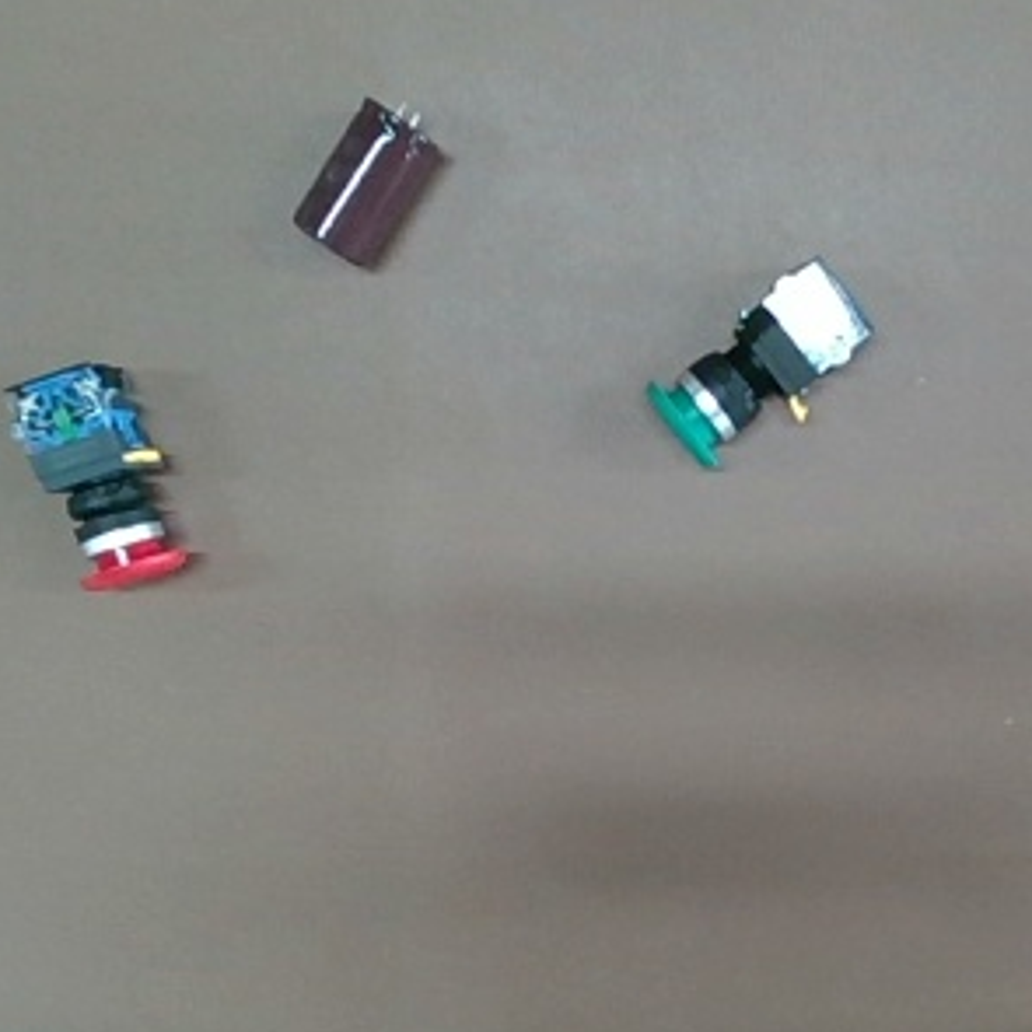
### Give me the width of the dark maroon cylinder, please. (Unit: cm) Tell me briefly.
Around 3.1 cm across.

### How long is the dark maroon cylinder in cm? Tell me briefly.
Maybe 5.3 cm.

